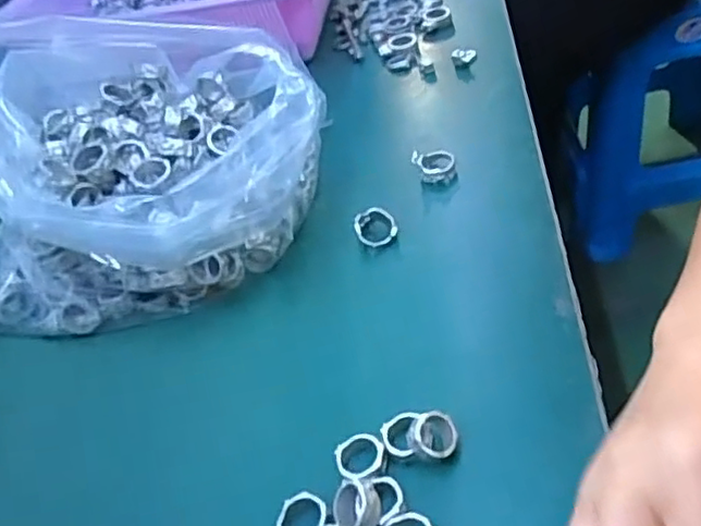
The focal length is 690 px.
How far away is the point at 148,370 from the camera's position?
0.402 m

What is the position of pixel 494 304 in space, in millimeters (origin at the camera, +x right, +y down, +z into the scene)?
(80, 22, 367)

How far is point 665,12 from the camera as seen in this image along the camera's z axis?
3.226 feet

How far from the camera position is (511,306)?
0.362 m

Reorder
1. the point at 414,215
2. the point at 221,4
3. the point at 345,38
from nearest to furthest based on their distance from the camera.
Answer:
the point at 414,215, the point at 221,4, the point at 345,38

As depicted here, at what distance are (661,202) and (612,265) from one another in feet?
0.491

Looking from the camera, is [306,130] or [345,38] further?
[345,38]

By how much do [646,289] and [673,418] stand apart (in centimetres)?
112.4

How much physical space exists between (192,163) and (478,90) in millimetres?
233

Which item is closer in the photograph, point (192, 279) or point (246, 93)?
point (192, 279)

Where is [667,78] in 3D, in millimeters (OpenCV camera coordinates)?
(688, -399, 1381)

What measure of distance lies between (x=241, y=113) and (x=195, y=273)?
10.9 centimetres

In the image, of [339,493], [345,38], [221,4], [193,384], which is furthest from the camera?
[345,38]

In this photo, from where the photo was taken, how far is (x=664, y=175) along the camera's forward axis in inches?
43.86

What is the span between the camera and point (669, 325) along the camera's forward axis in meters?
0.279

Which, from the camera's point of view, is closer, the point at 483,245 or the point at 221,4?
the point at 483,245

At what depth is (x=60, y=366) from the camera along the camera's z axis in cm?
42.2

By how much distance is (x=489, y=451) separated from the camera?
30.6 centimetres

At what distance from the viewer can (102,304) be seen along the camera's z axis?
0.424 meters

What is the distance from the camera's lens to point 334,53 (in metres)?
0.604

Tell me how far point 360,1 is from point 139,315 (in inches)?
15.30

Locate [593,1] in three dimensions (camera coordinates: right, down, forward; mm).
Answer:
(369, -396, 975)

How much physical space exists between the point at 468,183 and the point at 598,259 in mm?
878
